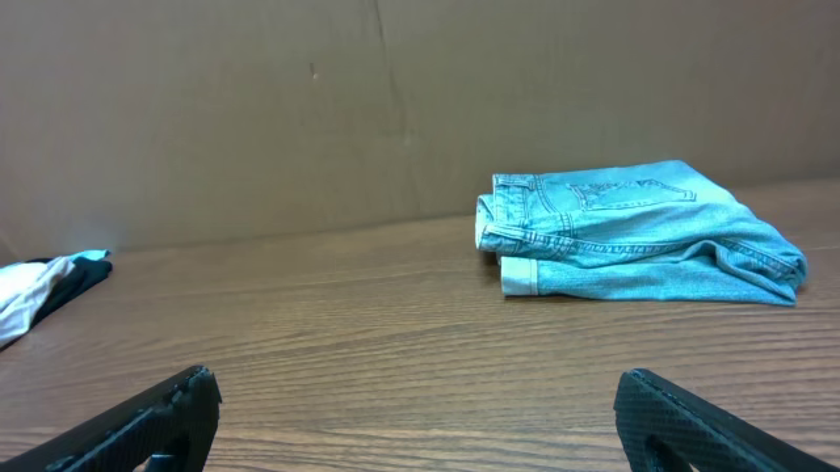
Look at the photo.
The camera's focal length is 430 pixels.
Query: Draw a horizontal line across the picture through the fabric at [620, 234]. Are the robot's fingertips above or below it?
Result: In the picture, the robot's fingertips are below the fabric at [620, 234].
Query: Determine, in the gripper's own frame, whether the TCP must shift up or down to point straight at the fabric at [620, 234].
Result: It's down in the gripper's frame.
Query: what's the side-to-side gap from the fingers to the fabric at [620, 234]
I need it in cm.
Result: 20.3 cm right, roughly.
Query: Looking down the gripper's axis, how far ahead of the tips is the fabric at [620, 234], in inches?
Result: About 12.6 in.
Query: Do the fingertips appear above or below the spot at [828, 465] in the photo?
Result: The fingertips appear above the spot at [828, 465] in the photo.
